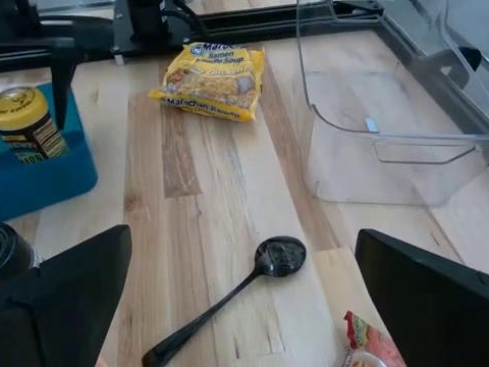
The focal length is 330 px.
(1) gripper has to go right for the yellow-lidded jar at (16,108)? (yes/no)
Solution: no
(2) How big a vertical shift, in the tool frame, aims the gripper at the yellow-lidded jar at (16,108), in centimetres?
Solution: 1.9 cm up
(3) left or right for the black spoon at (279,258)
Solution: right
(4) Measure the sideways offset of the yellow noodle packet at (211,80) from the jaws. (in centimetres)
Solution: 1.6 cm left
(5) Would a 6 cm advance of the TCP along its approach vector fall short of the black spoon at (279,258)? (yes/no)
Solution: yes
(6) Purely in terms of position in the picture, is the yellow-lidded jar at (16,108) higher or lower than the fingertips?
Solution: higher
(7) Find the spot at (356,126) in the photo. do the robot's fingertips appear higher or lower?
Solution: lower
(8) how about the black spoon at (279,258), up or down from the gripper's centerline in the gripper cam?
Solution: down
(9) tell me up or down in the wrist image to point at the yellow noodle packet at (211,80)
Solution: up
